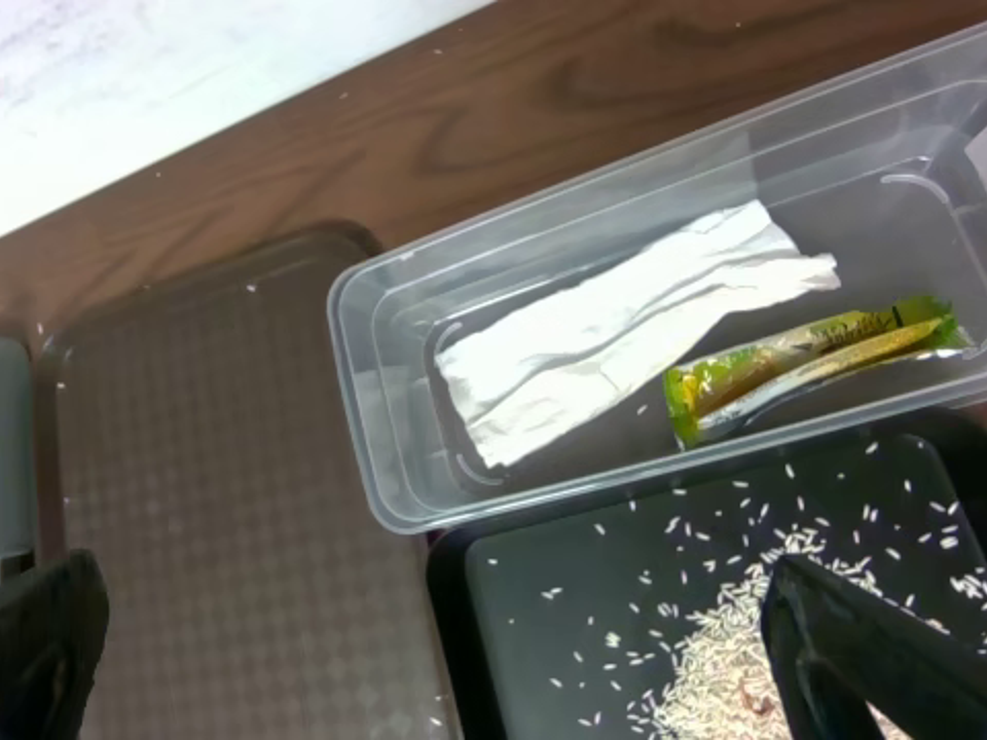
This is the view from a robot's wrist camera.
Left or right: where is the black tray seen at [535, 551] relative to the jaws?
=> Right
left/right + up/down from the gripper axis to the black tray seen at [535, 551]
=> Right 60 mm, then down 180 mm
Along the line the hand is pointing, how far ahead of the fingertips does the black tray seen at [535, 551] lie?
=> 228 mm
